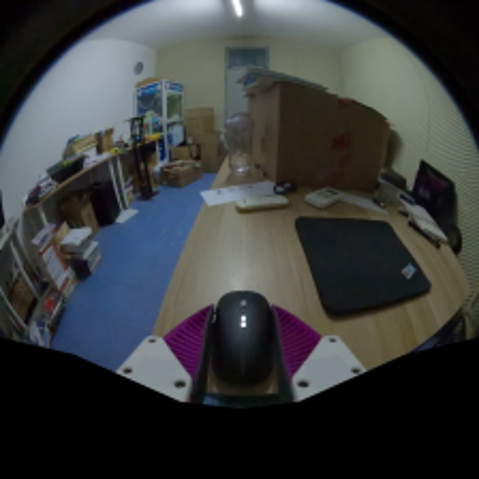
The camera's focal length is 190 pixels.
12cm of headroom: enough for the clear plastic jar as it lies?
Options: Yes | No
No
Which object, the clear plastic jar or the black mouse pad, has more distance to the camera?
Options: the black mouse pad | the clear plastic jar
the clear plastic jar
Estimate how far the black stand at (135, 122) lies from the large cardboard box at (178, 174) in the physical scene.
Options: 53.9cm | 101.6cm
101.6cm
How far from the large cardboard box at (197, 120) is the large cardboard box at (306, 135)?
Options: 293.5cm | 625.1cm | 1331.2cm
293.5cm
